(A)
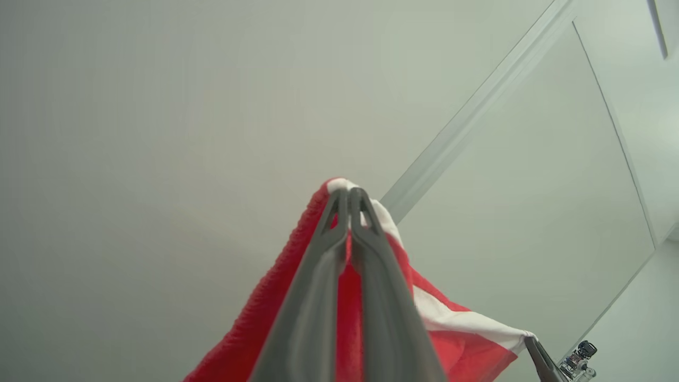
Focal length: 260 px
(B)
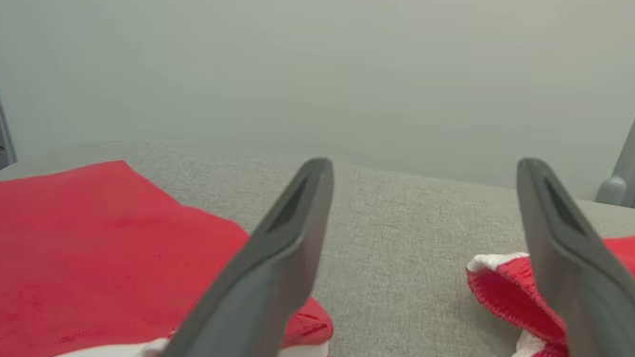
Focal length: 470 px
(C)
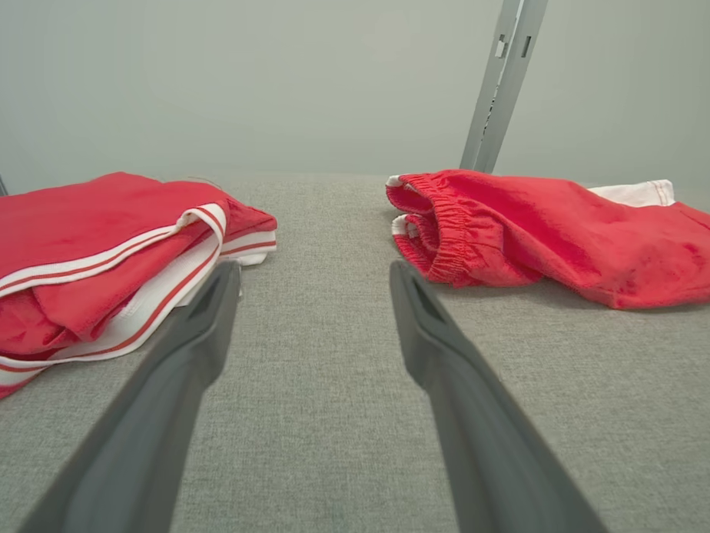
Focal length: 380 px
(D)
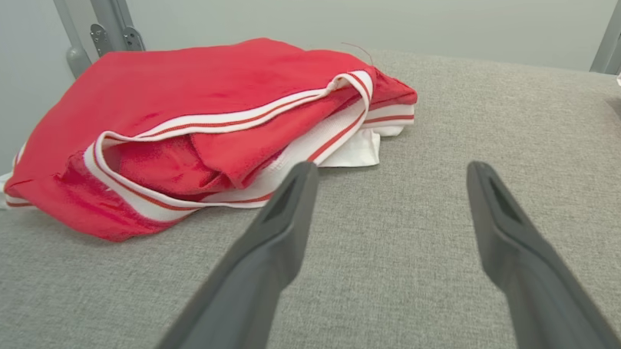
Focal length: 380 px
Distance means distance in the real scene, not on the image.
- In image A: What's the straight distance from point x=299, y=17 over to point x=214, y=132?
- Somewhere around 18.3 cm.
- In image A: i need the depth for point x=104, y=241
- About 31.0 cm.
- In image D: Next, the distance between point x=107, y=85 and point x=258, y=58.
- Approximately 11.0 cm.
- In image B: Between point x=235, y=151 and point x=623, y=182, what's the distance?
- approx 58.9 cm
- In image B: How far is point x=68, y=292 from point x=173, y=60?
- 54.5 cm
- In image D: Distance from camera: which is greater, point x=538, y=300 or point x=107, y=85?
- It would be point x=107, y=85.
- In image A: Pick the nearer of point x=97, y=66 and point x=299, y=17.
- It's point x=97, y=66.
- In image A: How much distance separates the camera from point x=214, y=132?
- The depth is 32.7 cm.
